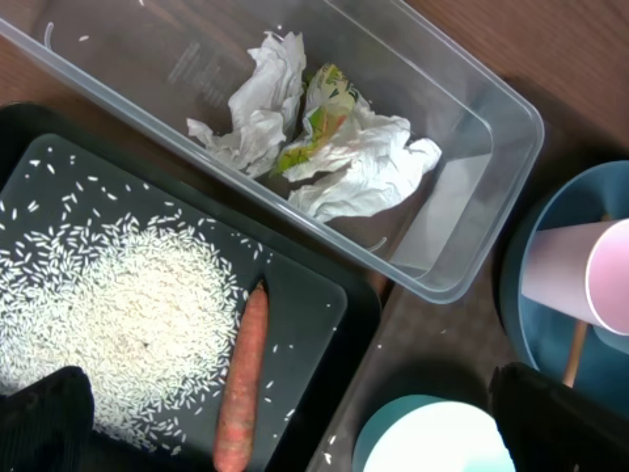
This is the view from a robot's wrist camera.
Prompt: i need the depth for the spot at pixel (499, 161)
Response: 27.7 cm

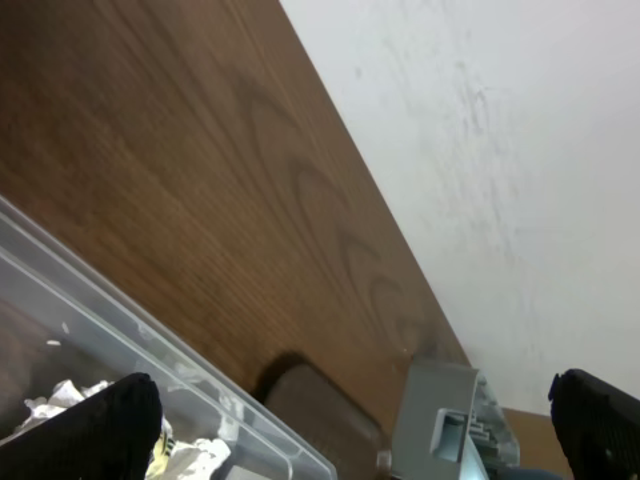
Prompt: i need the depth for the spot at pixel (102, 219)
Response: 26.3 cm

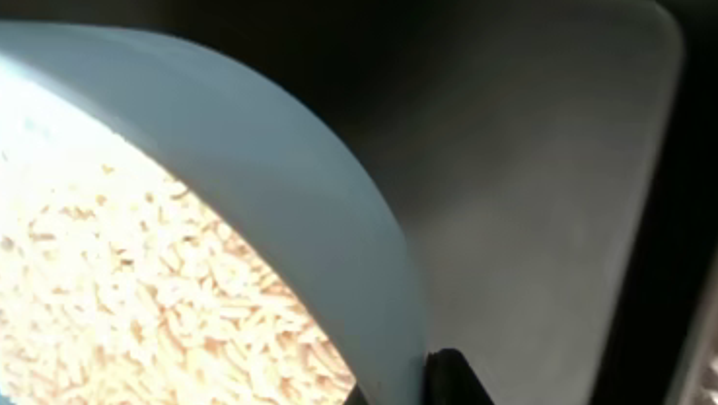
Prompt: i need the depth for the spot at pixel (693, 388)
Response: 20.0 cm

